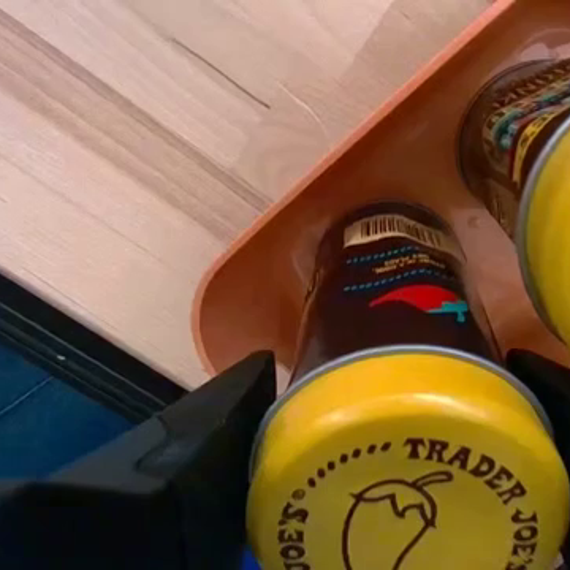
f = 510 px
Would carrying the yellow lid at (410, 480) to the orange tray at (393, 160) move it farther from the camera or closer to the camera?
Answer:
farther
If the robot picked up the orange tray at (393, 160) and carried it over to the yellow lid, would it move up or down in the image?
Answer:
down
